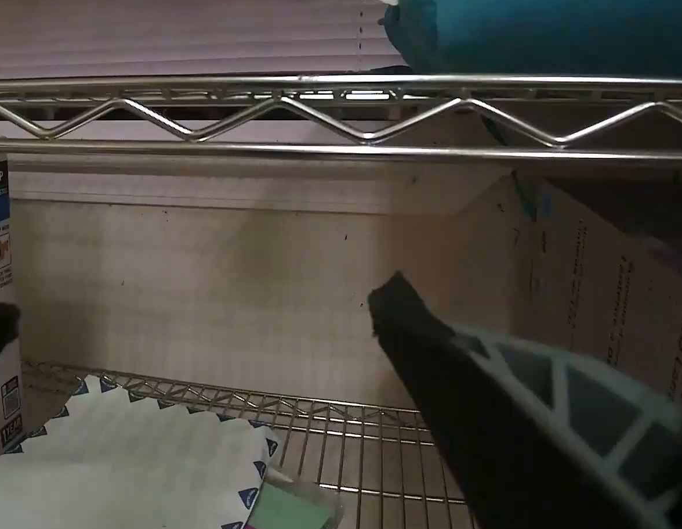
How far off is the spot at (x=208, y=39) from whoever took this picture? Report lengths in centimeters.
Approx. 73.6 centimeters.
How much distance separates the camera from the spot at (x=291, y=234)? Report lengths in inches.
Approx. 29.3 inches.
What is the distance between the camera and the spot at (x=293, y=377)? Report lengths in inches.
Approx. 31.5 inches.
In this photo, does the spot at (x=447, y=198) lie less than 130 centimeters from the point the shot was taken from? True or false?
True.
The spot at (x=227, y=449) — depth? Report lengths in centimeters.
Approx. 53.0 centimeters.
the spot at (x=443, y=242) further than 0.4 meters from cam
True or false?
True.
